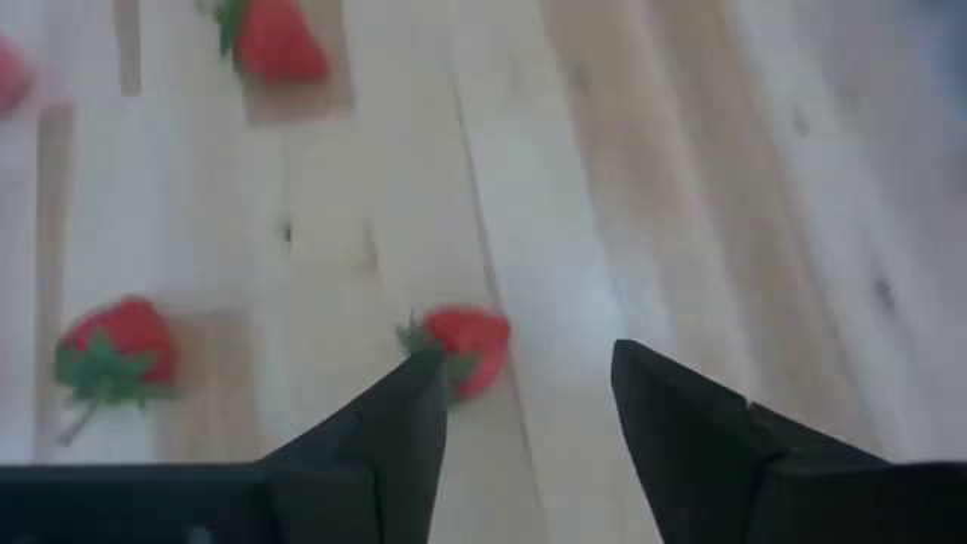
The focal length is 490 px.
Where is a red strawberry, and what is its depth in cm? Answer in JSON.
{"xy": [269, 43], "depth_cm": 19.0}
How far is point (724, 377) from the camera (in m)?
0.181
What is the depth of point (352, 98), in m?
0.208
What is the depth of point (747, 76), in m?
0.210
